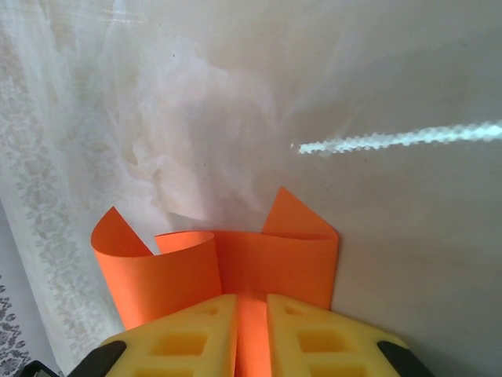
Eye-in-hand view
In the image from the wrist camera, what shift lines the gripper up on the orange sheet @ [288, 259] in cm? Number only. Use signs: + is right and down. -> [0.9, -2.2]
